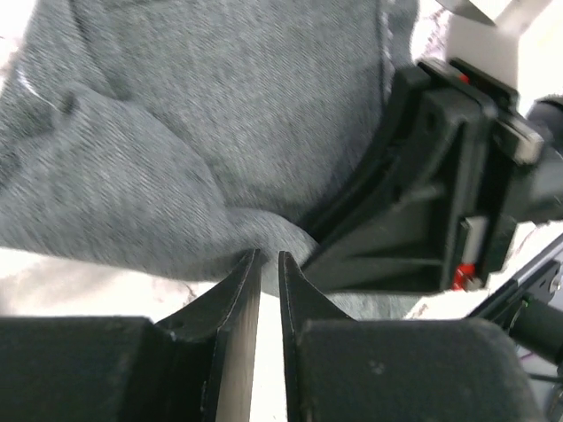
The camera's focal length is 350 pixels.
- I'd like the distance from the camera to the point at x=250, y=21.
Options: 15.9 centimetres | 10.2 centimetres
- 15.9 centimetres
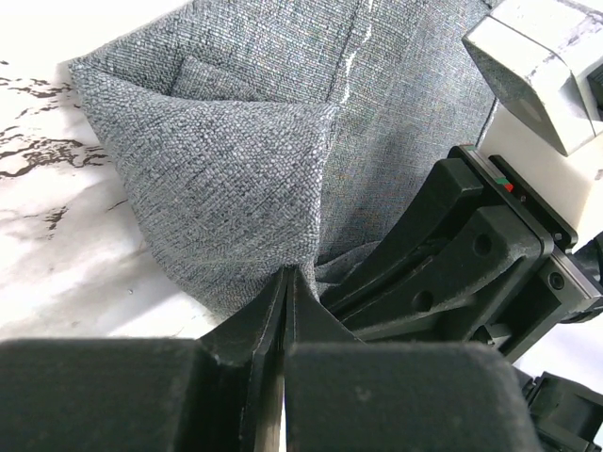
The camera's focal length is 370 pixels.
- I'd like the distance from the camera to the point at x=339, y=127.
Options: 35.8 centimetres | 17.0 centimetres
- 17.0 centimetres
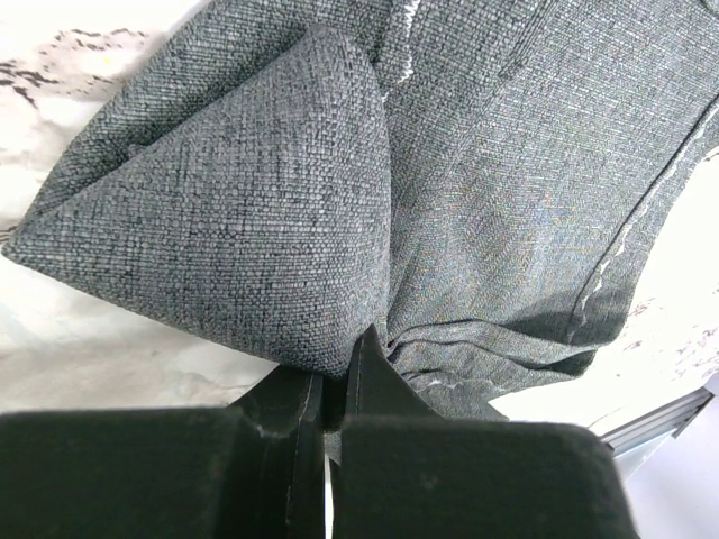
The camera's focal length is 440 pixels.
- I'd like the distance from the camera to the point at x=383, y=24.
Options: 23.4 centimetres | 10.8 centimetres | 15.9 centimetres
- 10.8 centimetres
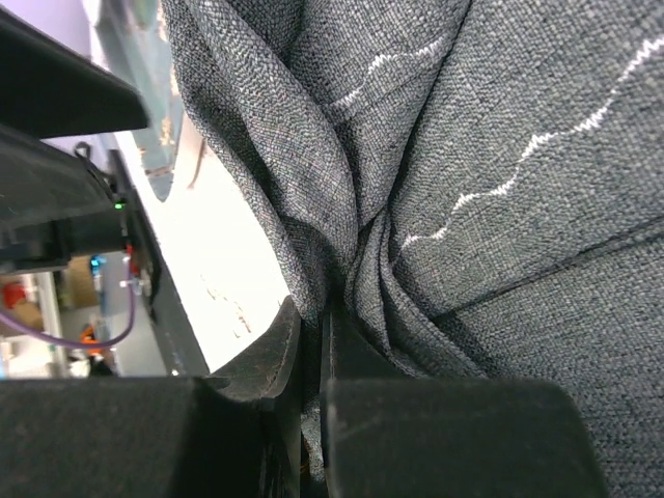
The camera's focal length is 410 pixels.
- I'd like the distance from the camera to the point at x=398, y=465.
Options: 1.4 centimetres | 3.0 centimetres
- 3.0 centimetres
